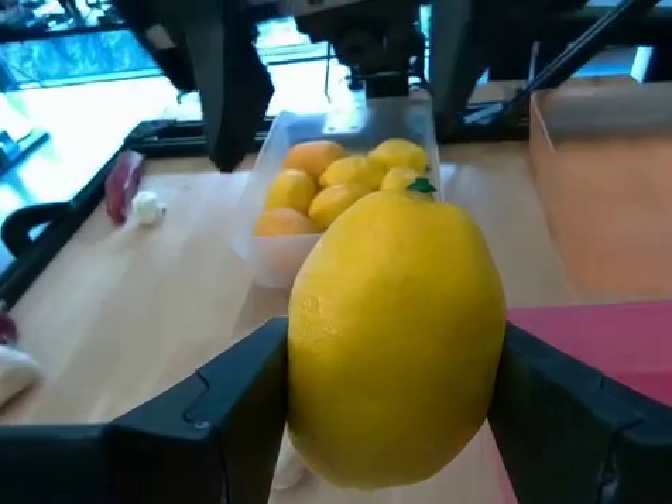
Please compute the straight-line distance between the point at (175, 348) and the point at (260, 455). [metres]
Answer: About 0.34 m
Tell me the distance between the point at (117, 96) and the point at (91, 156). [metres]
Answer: About 0.85 m
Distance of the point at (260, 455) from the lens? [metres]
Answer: About 0.08 m
